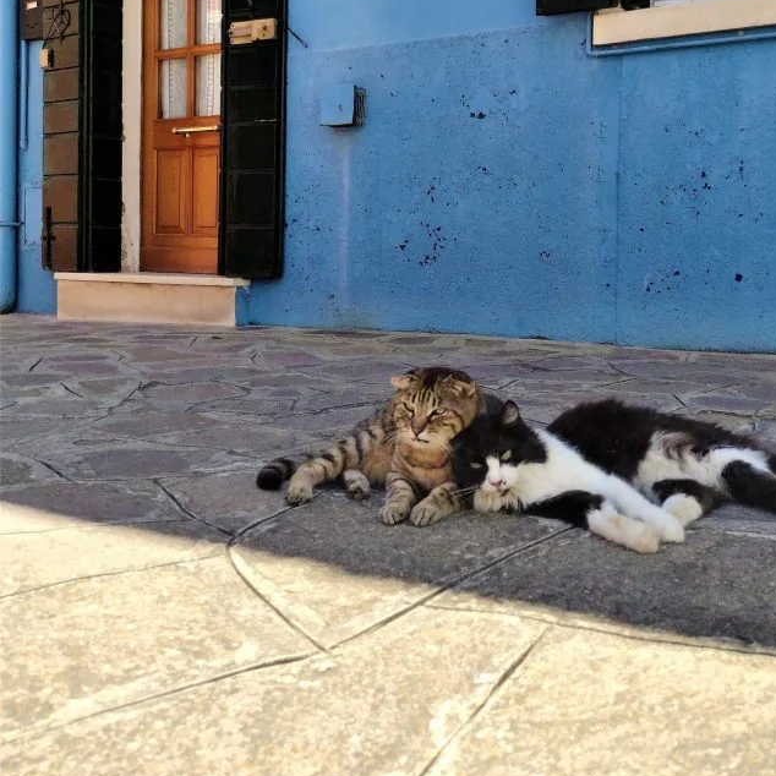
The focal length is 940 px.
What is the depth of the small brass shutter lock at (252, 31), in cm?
686.7
